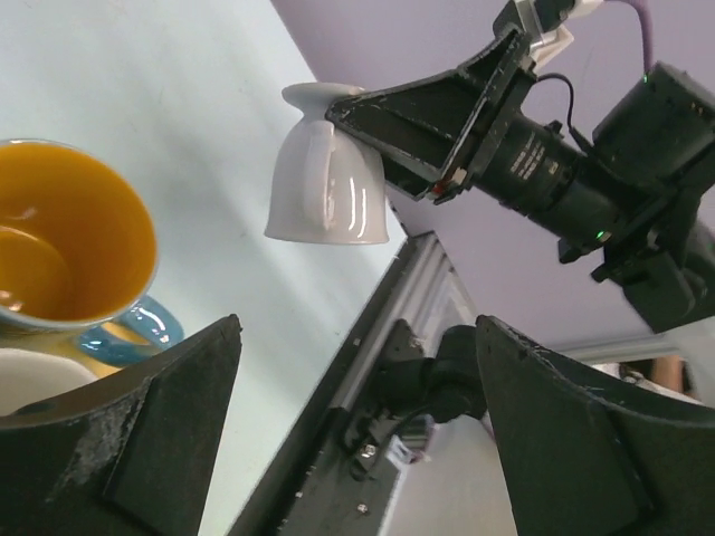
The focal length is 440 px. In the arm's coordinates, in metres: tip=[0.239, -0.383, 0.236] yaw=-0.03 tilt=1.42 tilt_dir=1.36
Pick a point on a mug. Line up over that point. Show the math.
Mug: pixel (78, 240)
Where the gripper would land: (90, 400)
Offset right in the image ≈ -0.045 m
Offset up in the image ≈ 0.080 m
Image right, in the arm's axes = (cos(yaw), sin(yaw)) = (cos(-0.03), sin(-0.03)) = (1.000, -0.030)
Image up, in the arm's axes = (-sin(yaw), cos(yaw)) = (0.030, 1.000)
Move = offset right × image right + offset up × image up = -0.045 × (1.000, -0.030) + 0.080 × (0.030, 1.000) = (-0.043, 0.081) m
Target = tip + move = (0.239, -0.383) + (-0.043, 0.081) = (0.196, -0.302) m
Length of the move = √((-0.043)² + 0.081²) = 0.092 m
Already lined up (within 0.02 m)? 0.092 ≥ 0.02, so no
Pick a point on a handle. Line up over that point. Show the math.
Handle: pixel (318, 203)
Where the gripper would land: (90, 400)
Offset right in the image ≈ 0.035 m
Offset up in the image ≈ 0.095 m
Image right, in the arm's axes = (cos(yaw), sin(yaw)) = (cos(-0.03), sin(-0.03)) = (1.000, -0.030)
Image up, in the arm's axes = (-sin(yaw), cos(yaw)) = (0.030, 1.000)
Move = offset right × image right + offset up × image up = 0.035 × (1.000, -0.030) + 0.095 × (0.030, 1.000) = (0.038, 0.094) m
Target = tip + move = (0.239, -0.383) + (0.038, 0.094) = (0.277, -0.289) m
Length of the move = √(0.038² + 0.094²) = 0.101 m
Already lined up (within 0.02 m)? 0.101 ≥ 0.02, so no
